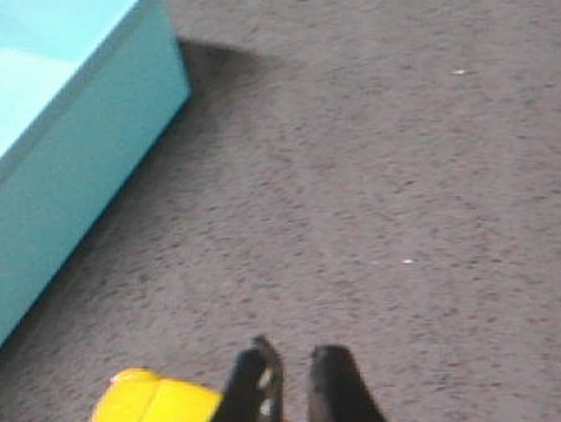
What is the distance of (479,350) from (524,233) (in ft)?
0.255

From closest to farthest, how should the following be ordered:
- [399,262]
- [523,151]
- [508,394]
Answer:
1. [508,394]
2. [399,262]
3. [523,151]

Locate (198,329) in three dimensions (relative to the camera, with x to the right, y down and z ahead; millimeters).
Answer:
(-46, 66, 460)

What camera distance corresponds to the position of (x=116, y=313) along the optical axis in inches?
18.80

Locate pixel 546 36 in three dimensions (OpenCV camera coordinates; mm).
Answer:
(179, -118, 550)

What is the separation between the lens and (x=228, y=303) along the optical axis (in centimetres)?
46.7

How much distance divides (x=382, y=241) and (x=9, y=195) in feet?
0.684

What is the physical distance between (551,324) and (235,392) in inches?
13.85

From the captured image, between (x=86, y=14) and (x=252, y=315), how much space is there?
0.258 meters

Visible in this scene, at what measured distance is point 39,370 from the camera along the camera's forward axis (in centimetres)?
46.4

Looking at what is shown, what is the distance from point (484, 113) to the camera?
20.36 inches

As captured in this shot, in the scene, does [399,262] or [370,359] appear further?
[399,262]

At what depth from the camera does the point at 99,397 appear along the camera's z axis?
445 millimetres

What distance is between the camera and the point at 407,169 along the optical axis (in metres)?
0.501

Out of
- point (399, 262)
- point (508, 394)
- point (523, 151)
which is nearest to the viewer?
point (508, 394)

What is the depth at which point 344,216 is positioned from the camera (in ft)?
1.604

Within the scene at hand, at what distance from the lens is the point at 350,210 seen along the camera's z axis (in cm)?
49.0

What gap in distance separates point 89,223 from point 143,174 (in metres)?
0.052

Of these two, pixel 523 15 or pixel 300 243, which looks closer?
pixel 300 243

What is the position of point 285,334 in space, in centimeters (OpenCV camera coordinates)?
(0.3, 6.7, 44.6)

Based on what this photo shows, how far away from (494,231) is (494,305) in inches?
1.89

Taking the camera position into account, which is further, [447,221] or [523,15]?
[523,15]

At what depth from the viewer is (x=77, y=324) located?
479mm
